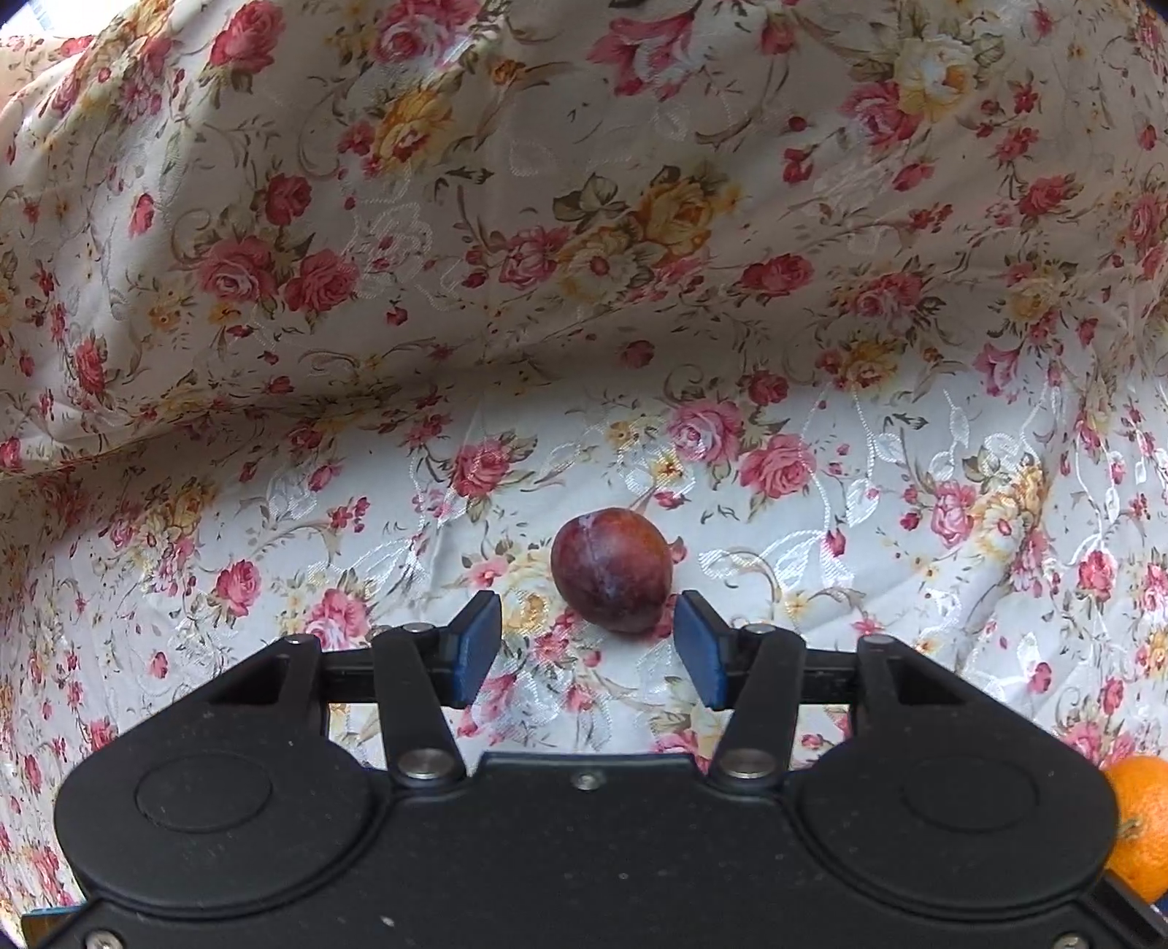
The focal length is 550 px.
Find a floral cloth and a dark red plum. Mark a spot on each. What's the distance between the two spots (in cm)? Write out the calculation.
Floral cloth: at (877, 512), depth ≈ 18.3 cm
Dark red plum: at (612, 570), depth ≈ 15.6 cm
Difference in the image plane ≈ 10.1 cm
Depth difference = 18.3 - 15.6 = 2.7 cm
Straight-line distance = √(difference in the image plane² + depth difference²) = √(10.1² + 2.7²) = 10.5 cm
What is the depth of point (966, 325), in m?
0.183
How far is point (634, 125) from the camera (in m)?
0.123
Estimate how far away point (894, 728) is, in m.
0.061
